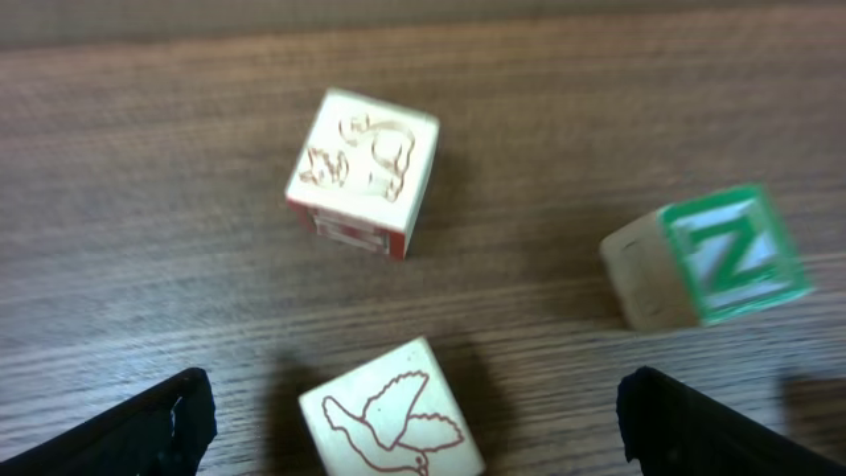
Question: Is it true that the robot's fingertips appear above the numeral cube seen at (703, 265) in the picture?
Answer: no

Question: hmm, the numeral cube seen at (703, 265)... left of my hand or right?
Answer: right

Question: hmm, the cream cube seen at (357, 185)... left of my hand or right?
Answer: left

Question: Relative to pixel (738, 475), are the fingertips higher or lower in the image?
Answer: higher

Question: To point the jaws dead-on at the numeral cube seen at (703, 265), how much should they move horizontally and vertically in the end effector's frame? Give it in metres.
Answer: right by 0.066 / up by 0.023

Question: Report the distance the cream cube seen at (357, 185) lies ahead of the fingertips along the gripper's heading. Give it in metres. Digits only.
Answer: 0.026

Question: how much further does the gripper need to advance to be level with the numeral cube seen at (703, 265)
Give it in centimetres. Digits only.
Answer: 1.6

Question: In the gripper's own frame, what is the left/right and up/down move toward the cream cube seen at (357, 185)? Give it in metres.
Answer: left by 0.015 / up by 0.039

